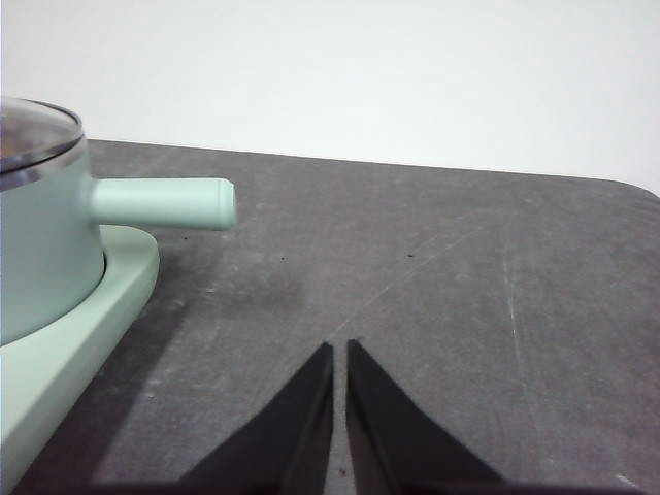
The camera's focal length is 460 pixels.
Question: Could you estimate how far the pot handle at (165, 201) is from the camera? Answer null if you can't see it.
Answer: The depth is 26 centimeters.

